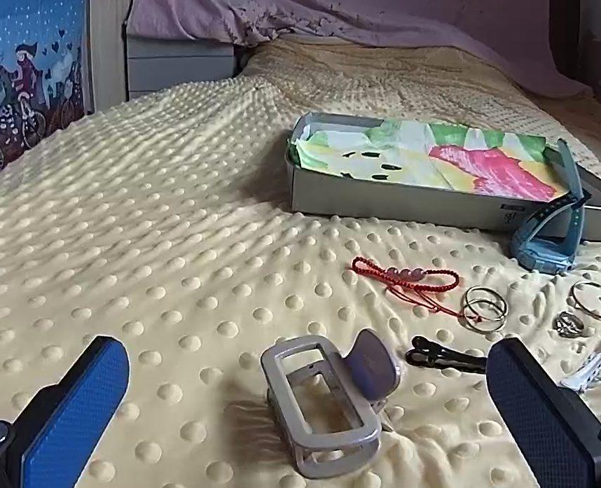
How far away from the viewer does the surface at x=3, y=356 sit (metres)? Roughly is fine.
around 0.17 m
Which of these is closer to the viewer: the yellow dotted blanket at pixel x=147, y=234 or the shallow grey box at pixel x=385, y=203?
the yellow dotted blanket
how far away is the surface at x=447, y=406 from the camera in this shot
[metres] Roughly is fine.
around 0.19 m
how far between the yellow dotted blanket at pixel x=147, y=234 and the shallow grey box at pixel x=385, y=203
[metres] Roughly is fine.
around 0.18 m
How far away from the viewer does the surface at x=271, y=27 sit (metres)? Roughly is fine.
around 1.36 m
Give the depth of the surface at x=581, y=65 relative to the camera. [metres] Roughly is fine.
around 1.56 m
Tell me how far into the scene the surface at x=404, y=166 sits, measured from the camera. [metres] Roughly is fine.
around 0.47 m
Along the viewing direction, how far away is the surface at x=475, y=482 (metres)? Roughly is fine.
around 0.15 m
